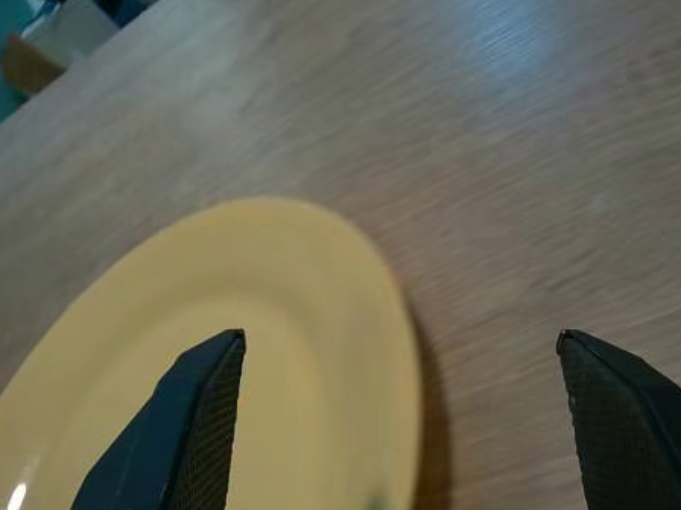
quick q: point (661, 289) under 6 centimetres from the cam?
Nope
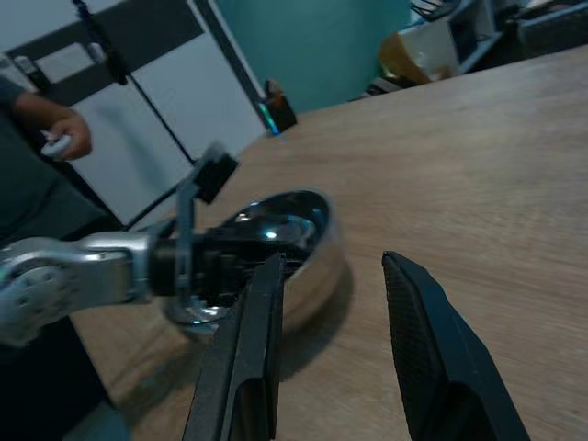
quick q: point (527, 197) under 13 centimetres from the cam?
Nope
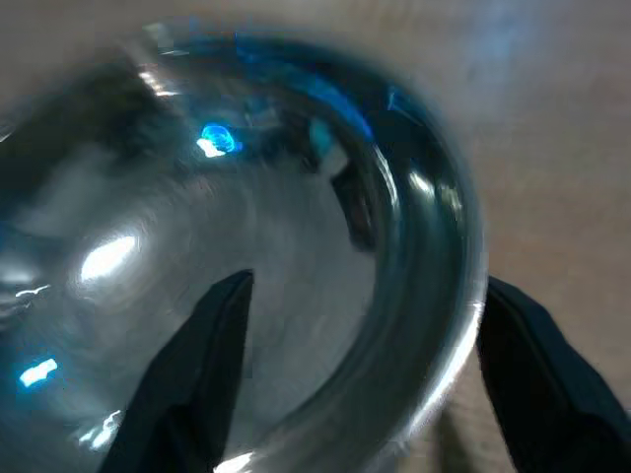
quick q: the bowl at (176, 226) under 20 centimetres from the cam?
Yep
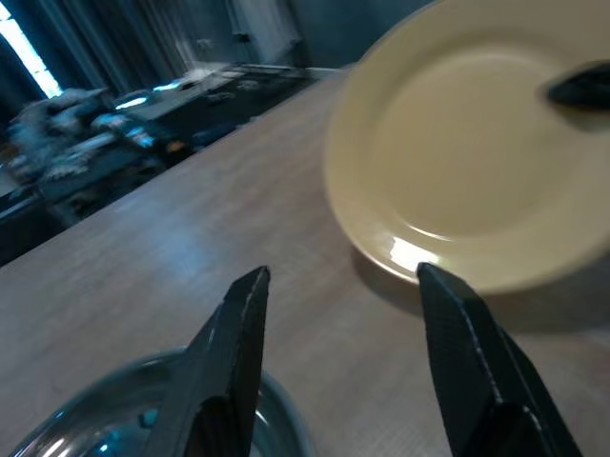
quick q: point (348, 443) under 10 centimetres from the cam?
Nope
